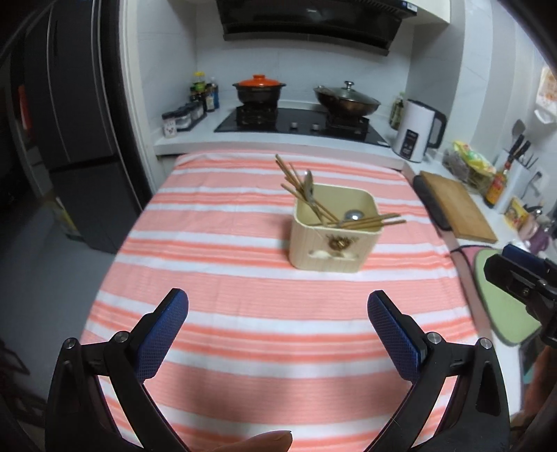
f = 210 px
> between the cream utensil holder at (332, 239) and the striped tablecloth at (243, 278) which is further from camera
the striped tablecloth
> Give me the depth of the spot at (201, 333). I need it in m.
0.324 m
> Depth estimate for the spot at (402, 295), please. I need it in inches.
15.0 in
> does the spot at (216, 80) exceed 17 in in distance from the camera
yes
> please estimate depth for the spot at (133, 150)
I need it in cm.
68.3 cm
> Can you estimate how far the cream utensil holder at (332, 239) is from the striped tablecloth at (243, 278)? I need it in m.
0.185 m
